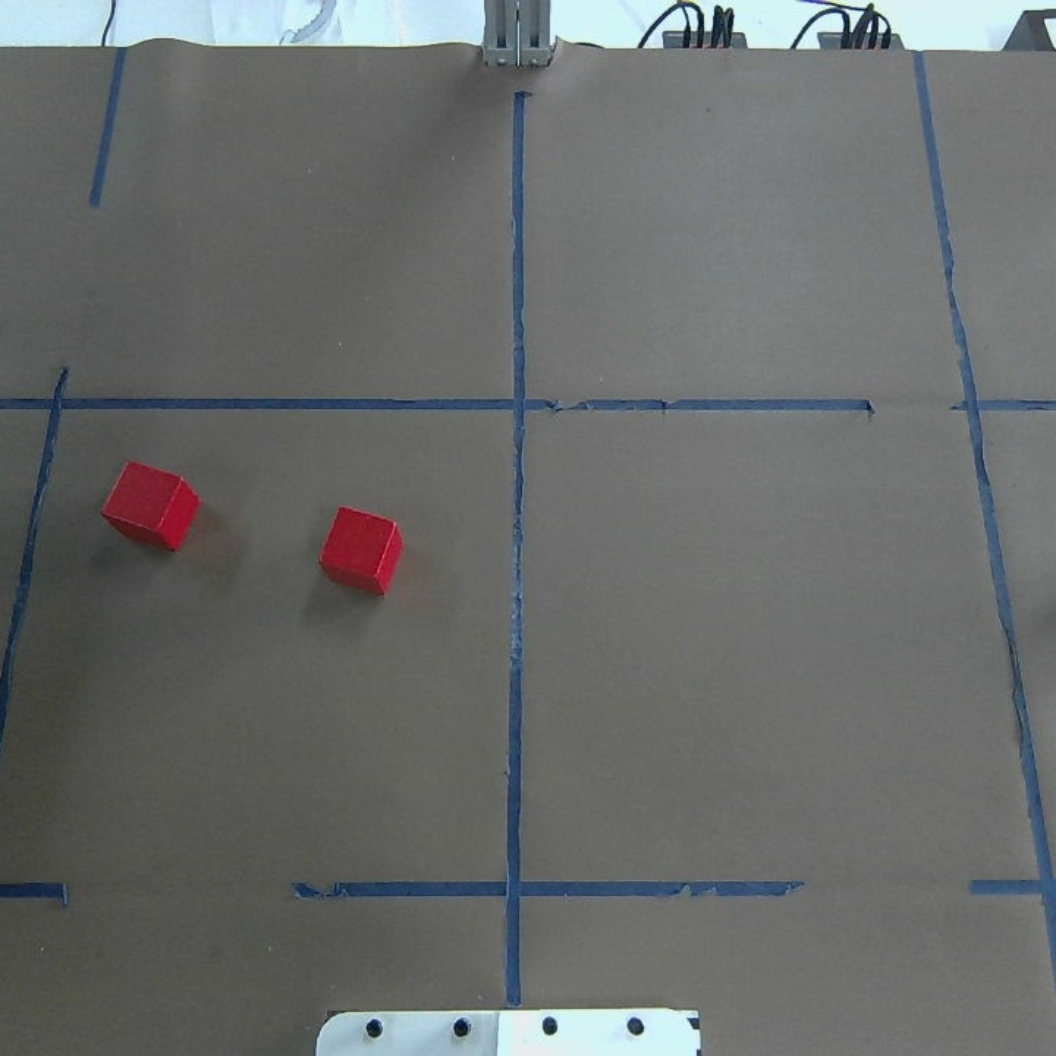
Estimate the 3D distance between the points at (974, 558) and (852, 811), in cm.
23.8
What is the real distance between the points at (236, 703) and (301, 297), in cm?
37.1
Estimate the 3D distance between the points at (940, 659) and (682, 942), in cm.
30.2
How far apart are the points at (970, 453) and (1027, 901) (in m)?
0.364
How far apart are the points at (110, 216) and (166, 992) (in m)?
0.680
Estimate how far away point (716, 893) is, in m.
0.758
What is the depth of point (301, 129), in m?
0.999
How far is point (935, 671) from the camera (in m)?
0.818
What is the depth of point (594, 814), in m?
0.778
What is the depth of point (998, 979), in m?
0.737
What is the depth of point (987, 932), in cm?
75.0
